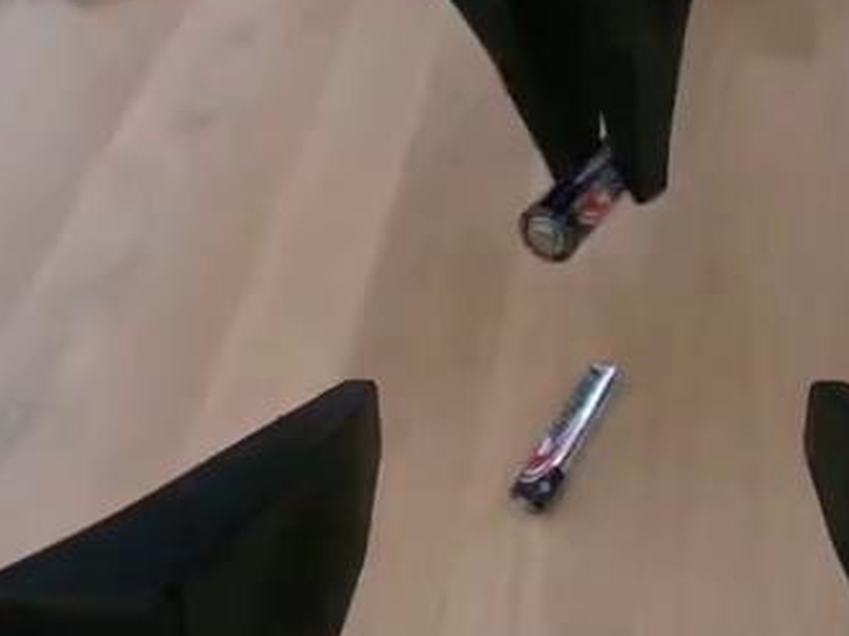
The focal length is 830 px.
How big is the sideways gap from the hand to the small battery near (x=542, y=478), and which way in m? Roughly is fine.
Left 0.01 metres.
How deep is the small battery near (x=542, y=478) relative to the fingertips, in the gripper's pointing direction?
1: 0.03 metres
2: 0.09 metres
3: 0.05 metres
2
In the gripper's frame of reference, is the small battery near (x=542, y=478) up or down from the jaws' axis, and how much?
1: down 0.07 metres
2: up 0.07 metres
1
